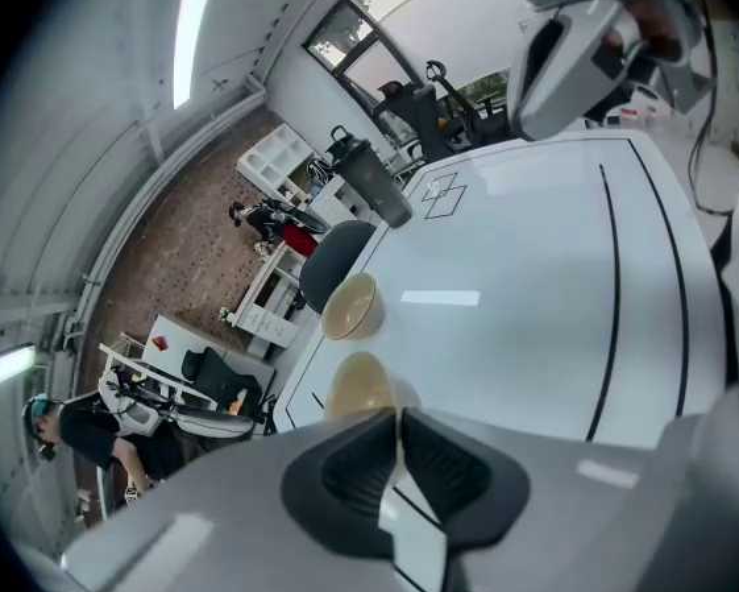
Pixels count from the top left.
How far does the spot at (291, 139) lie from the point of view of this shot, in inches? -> About 101.2 inches
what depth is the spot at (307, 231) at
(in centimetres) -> About 226.4 centimetres
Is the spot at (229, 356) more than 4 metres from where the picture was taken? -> Nope
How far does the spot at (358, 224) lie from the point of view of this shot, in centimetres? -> About 83.4 centimetres
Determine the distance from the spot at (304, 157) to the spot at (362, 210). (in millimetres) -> About 1256 millimetres
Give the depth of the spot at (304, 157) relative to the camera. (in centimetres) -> About 273.5 centimetres
